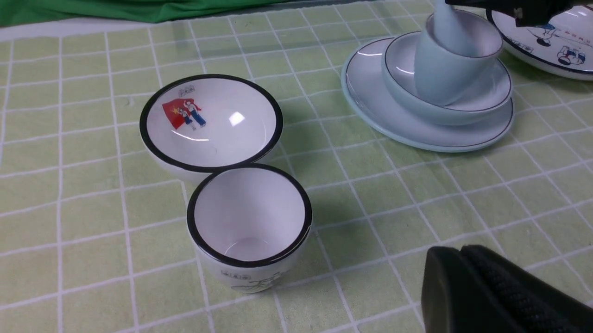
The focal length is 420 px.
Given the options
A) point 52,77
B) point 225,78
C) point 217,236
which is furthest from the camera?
point 52,77

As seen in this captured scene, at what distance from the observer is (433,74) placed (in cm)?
38.8

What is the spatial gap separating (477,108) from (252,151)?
21.7 centimetres

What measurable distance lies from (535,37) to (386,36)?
0.655ft

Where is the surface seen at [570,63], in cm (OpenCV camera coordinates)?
(33.4, -13.3, 51.4)

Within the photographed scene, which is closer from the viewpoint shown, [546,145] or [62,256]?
[62,256]

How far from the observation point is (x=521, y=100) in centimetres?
46.9

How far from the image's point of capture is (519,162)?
16.13 inches

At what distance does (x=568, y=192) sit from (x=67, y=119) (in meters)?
0.470

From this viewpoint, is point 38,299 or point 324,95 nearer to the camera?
point 38,299

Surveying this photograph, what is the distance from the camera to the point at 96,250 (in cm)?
31.2

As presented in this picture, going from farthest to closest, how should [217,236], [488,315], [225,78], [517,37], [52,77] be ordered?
[517,37] → [52,77] → [225,78] → [217,236] → [488,315]

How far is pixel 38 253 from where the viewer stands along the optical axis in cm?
30.7

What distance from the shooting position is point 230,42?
0.484 m

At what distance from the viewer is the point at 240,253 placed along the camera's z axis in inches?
12.25

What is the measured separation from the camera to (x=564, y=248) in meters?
0.353

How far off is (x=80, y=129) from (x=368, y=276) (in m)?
0.286

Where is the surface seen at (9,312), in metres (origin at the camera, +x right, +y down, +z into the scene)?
(-0.193, 0.095, 0.279)

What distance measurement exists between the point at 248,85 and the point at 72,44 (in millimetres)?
230

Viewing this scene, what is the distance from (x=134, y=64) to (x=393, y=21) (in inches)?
12.67

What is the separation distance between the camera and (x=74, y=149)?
36.9 centimetres

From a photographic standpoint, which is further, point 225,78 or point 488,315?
point 225,78

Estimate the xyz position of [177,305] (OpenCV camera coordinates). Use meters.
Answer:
(-0.084, 0.094, 0.292)
